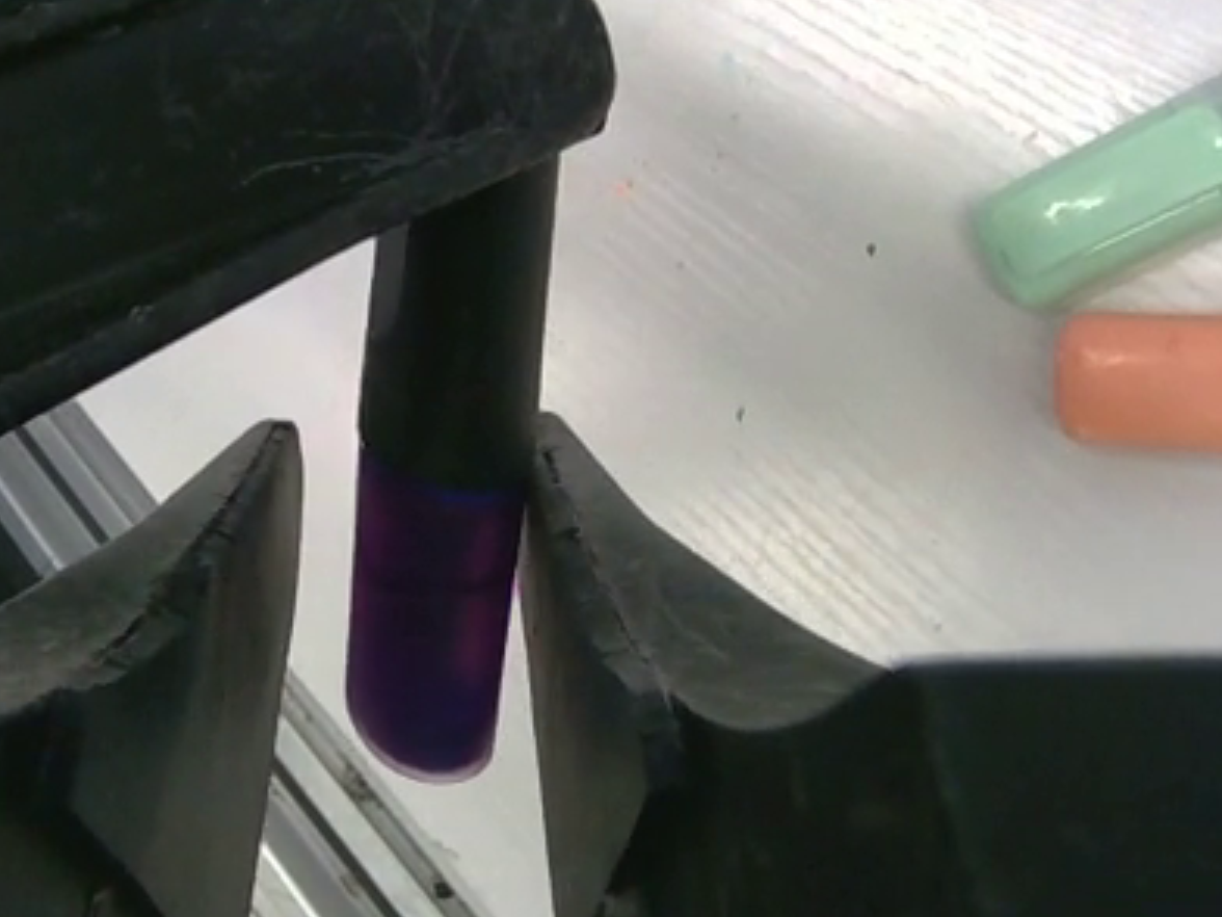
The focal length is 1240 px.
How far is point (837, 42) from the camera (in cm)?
26.0
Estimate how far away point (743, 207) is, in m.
0.269
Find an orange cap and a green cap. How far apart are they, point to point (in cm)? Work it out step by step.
Orange cap: pixel (1145, 378), depth ≈ 20.7 cm
Green cap: pixel (1161, 182), depth ≈ 21.2 cm
Difference in the image plane ≈ 3.4 cm
Depth difference = 21.2 − 20.7 = 0.5 cm
Total distance = √(difference in the image plane² + depth difference²) = √(3.4² + 0.5²) = 3.4 cm
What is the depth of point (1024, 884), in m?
0.030
